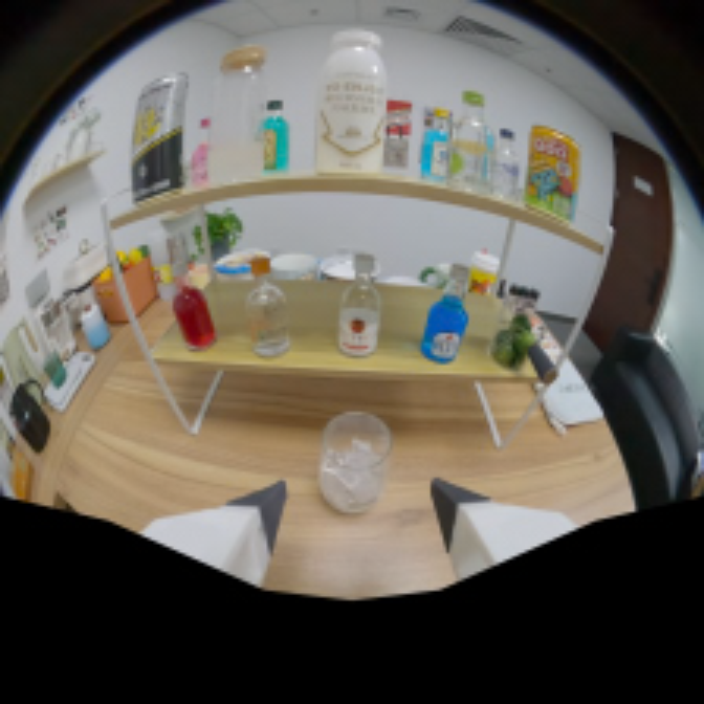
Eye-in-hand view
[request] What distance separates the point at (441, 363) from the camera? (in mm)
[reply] 272 millimeters
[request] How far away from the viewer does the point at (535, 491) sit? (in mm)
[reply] 300 millimeters
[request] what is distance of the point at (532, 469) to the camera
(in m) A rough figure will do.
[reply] 0.33 meters
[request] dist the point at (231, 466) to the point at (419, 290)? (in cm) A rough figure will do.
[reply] 38 centimeters
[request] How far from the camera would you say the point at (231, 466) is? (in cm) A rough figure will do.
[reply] 33 centimeters
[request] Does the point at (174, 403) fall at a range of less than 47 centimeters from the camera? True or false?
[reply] True
